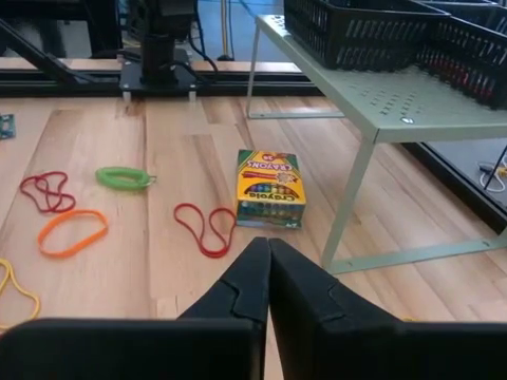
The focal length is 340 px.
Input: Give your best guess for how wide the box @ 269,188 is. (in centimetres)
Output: 7.4 cm
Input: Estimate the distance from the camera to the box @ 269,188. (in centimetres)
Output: 37.5 cm
